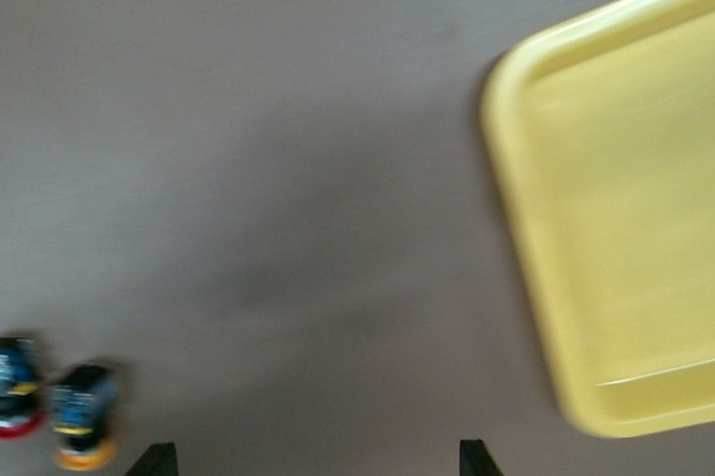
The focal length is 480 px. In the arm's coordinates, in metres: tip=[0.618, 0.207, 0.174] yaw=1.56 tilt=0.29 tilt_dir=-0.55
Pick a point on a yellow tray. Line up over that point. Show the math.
Yellow tray: at (612, 113)
Spot straight below the gripper: (370, 272)
Error right in the image ≈ 0.141 m
Error up in the image ≈ 0.103 m
Image right, in the arm's axes = (cos(yaw), sin(yaw)) = (cos(1.56), sin(1.56)) = (0.011, 1.000)
Image up, in the arm's axes = (-sin(yaw), cos(yaw)) = (-1.000, 0.011)
Move = error right × image right + error up × image up = 0.141 × (0.011, 1.000) + 0.103 × (-1.000, 0.011) = (-0.101, 0.142) m
New position = tip + move = (0.618, 0.207) + (-0.101, 0.142) = (0.517, 0.349) m
Distance to move = √((-0.101)² + 0.142²) = 0.174 m
Lined up before the move (within 0.02 m)? 0.174 ≥ 0.02, so no
